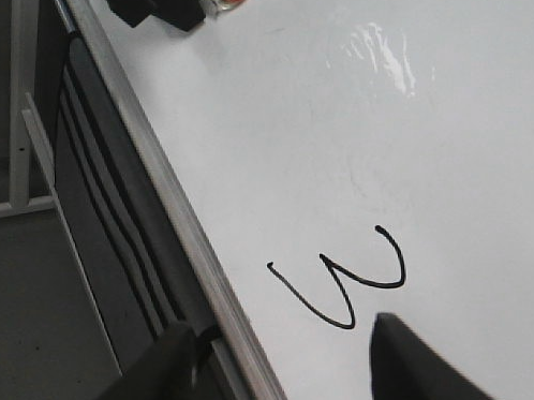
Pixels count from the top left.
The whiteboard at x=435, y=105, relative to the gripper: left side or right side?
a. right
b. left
a.
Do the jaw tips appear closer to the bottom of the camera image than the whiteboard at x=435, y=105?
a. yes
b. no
a.
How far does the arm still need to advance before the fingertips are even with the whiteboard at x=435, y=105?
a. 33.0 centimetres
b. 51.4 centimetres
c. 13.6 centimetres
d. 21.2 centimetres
d.
